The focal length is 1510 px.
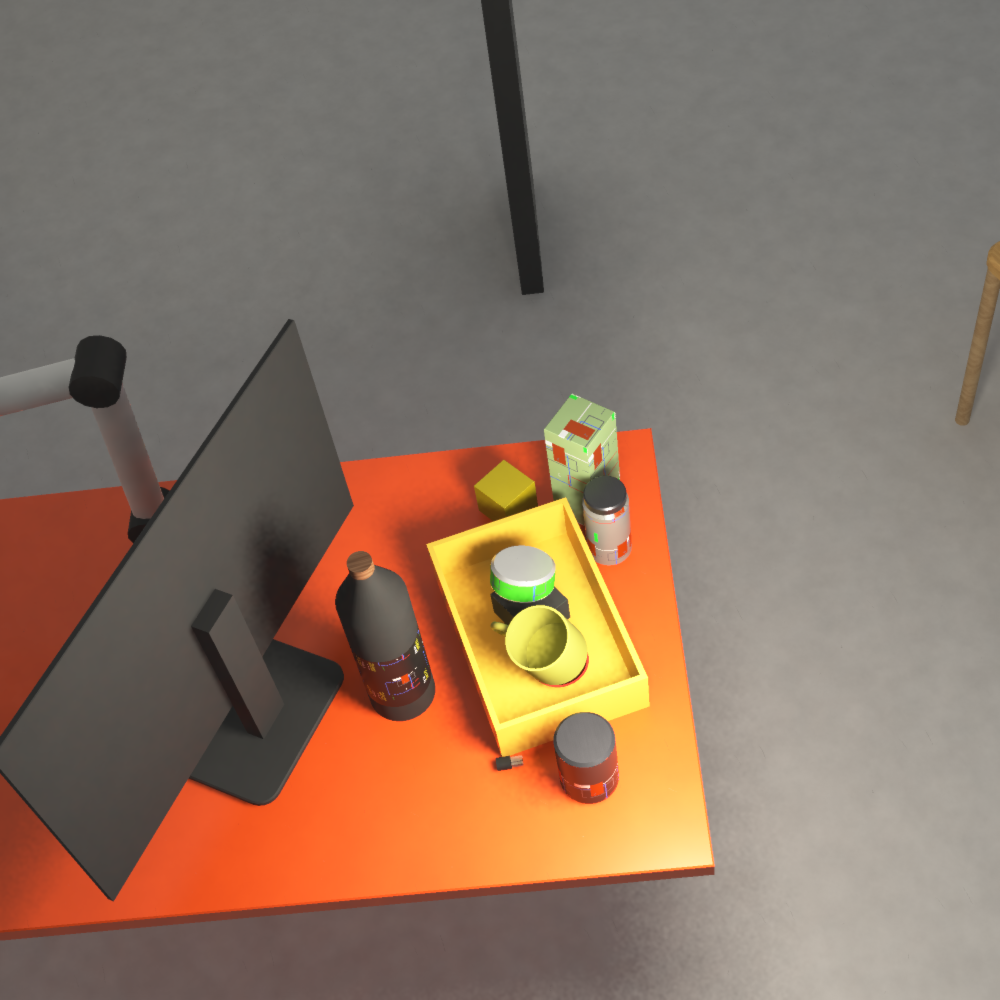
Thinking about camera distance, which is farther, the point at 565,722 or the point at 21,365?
the point at 21,365

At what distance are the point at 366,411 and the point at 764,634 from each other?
3.202 feet

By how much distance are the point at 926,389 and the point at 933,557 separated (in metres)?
0.409

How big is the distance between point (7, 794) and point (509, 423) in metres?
1.443

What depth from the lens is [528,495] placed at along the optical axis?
209.9 centimetres

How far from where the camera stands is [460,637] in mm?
1954

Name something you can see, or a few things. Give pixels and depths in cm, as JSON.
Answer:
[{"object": "cube", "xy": [505, 492], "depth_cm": 208.4}, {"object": "jar", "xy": [607, 520], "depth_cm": 197.3}]

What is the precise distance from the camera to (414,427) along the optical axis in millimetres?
3145

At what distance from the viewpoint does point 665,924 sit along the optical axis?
8.107ft

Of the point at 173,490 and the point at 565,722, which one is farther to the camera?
the point at 565,722

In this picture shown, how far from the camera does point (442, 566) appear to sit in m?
2.067

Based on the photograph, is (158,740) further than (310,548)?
No

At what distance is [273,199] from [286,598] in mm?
1869

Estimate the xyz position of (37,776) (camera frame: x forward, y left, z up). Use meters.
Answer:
(1.546, 0.475, -0.284)

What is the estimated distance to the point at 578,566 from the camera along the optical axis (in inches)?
81.39

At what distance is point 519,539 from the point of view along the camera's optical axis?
2.077 metres

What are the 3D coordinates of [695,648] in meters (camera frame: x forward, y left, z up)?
(2.766, -0.359, -0.273)

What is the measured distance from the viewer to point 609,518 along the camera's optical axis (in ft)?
6.469
